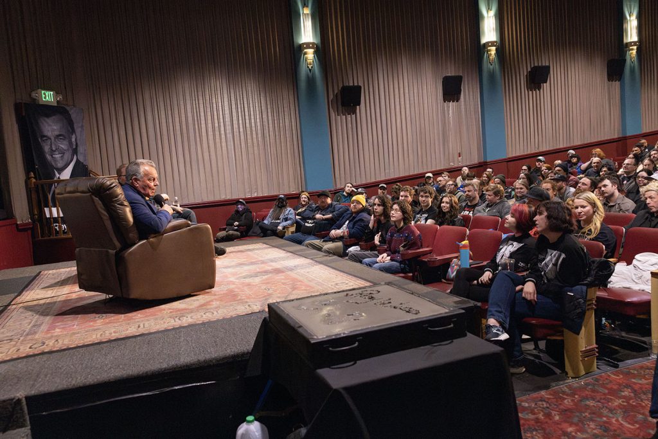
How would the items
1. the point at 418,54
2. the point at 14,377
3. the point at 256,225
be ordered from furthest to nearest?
the point at 418,54 > the point at 256,225 > the point at 14,377

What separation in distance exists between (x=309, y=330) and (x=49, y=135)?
6.49 meters

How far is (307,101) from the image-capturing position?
8812 millimetres

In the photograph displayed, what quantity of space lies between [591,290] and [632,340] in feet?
2.67

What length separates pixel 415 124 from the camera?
9891 mm

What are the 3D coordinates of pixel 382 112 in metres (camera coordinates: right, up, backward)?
(1.03, 2.08, -9.56)

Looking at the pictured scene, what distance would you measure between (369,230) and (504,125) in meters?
6.59

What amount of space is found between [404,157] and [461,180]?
124 centimetres

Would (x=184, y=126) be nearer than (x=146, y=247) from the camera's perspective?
No

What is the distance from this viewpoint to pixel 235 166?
28.2ft

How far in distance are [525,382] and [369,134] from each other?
725cm

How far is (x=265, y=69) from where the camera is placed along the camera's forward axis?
8.70 metres

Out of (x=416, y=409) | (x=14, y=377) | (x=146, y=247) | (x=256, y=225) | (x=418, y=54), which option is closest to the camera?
(x=416, y=409)

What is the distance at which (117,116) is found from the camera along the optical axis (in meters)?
7.85

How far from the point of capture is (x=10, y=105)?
21.0ft

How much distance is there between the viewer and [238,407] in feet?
7.38

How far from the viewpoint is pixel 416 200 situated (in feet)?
21.4

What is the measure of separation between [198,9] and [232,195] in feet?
10.4

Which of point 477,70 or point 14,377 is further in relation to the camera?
point 477,70

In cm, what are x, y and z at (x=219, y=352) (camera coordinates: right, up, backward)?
(-47, -57, -212)

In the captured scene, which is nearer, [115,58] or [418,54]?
[115,58]

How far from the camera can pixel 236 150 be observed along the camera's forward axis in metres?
8.59

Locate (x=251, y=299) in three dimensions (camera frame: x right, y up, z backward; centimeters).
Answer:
(-48, -50, -309)
